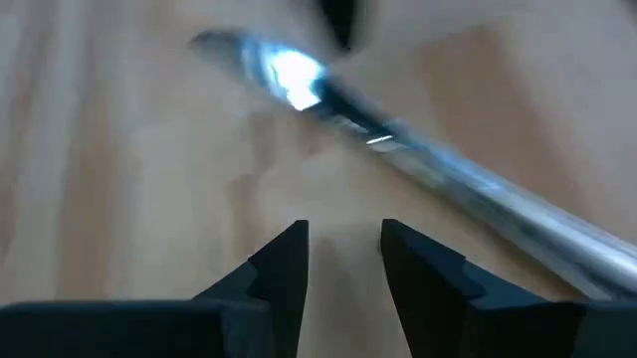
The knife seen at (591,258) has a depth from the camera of 9.1 centimeters.
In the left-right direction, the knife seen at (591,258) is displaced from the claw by 6.8 centimeters to the right.
